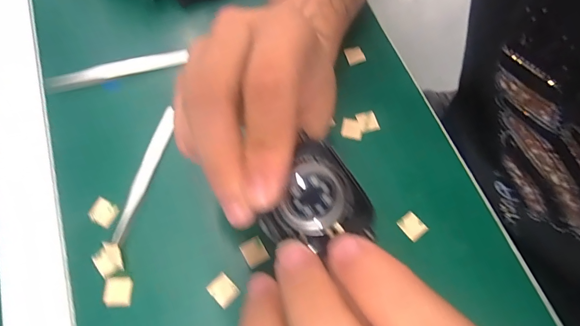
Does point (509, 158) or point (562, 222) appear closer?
point (562, 222)

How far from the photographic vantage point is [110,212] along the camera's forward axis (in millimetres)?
261

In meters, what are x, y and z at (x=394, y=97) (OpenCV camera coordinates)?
(0.089, -0.056, 0.306)

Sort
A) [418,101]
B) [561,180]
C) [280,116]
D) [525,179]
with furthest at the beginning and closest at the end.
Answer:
[418,101], [525,179], [561,180], [280,116]

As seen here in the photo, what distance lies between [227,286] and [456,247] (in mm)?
163

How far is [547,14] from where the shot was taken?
0.662 ft

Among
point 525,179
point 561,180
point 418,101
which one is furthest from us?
point 418,101

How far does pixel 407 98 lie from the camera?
30.5cm

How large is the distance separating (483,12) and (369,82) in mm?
96

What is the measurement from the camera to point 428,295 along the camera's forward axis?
0.089 m

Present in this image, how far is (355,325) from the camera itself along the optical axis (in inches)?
3.60

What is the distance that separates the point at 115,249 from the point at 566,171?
30.3 centimetres

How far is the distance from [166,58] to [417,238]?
249 mm

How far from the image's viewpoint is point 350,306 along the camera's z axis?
0.319 ft

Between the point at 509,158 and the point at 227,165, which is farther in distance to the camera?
the point at 509,158

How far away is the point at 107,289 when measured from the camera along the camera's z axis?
0.785 feet

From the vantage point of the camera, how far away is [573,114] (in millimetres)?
215

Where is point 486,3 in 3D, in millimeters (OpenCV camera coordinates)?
(140, -113, 254)

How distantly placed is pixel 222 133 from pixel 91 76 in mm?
226

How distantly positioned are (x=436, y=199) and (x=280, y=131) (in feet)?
0.614

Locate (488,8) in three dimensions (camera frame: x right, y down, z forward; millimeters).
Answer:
(141, -109, 254)

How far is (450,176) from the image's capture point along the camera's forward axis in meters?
0.275
